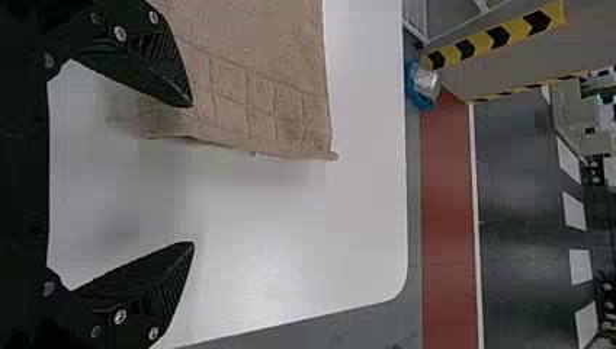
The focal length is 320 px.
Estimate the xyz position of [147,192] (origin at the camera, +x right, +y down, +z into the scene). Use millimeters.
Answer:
(-104, 12, 197)

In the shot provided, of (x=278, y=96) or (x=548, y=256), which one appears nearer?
(x=278, y=96)

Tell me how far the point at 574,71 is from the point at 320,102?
2.584 meters

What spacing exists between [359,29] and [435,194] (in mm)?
2009

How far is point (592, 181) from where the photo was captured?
726.3 cm

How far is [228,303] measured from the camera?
0.226 m

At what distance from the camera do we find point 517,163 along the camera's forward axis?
3.617 meters

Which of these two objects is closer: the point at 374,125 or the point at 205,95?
the point at 205,95

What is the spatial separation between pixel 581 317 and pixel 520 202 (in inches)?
125.36

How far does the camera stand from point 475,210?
103.62 inches

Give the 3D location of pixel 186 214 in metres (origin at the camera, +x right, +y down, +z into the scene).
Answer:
(-0.085, 0.028, 0.213)

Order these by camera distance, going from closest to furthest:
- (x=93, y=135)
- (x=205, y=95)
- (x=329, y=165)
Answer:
(x=93, y=135) → (x=205, y=95) → (x=329, y=165)

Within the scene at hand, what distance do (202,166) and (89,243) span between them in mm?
81

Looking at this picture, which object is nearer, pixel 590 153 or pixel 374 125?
pixel 374 125

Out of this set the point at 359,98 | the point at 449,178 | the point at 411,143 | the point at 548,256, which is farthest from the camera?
the point at 548,256

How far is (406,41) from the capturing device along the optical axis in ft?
6.805

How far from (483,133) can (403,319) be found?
1.978m

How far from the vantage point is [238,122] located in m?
0.238

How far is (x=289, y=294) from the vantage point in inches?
10.37

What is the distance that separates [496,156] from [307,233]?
133.39 inches

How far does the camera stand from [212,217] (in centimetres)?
22.5

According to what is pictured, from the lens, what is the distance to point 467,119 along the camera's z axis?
2.724 m

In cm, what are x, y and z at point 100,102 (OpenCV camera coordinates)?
(-12.5, -4.2, 18.5)
